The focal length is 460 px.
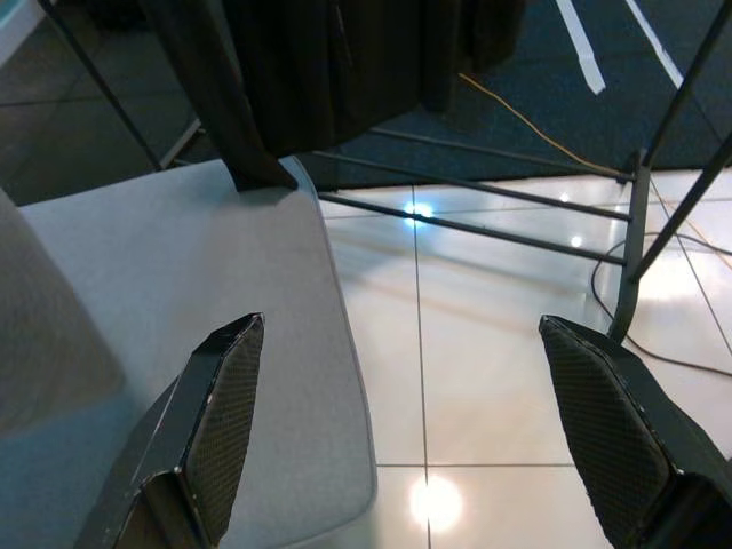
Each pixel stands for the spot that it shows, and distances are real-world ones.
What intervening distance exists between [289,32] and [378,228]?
64.0cm

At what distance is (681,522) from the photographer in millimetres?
68

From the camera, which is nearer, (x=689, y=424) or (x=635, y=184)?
(x=689, y=424)

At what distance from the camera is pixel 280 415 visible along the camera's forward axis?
49.2cm

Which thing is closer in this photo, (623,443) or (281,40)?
(623,443)

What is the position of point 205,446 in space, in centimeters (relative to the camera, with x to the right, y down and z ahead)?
(-2.6, 2.9, 7.5)

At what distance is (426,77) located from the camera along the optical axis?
66.4cm

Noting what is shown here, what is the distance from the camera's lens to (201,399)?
8.0cm

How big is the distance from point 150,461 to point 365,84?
2.089 feet

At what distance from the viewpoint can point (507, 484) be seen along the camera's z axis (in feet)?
2.52

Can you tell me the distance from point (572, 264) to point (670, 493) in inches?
40.78

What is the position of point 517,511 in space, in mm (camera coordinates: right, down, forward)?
(246, 395, 743)

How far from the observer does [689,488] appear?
66 millimetres

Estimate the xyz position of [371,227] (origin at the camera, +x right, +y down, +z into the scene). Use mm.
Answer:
(14, -100, 1133)

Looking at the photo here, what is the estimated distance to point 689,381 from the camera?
840mm

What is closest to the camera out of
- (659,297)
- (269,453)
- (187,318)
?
(269,453)

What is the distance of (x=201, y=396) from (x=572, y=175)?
1.27 m

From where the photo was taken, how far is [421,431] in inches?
32.74

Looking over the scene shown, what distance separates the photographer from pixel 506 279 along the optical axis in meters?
1.01

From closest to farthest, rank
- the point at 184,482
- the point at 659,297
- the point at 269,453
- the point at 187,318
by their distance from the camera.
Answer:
the point at 184,482 → the point at 269,453 → the point at 187,318 → the point at 659,297

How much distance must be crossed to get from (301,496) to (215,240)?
359 mm

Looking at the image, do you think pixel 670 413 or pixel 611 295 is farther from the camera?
pixel 611 295

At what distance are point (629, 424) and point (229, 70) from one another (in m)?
0.56
